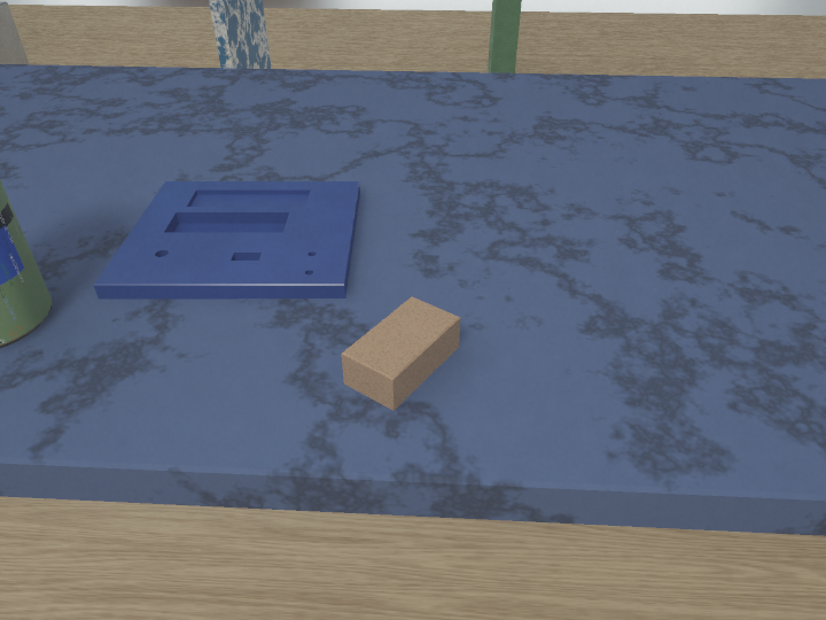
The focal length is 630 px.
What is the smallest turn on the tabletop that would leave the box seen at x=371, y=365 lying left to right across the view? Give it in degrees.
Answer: 54°
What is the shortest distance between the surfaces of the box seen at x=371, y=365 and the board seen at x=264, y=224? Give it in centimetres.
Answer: 5 cm
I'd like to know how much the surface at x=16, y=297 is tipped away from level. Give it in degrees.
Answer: 90°
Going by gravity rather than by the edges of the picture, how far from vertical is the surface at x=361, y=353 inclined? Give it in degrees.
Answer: 90°
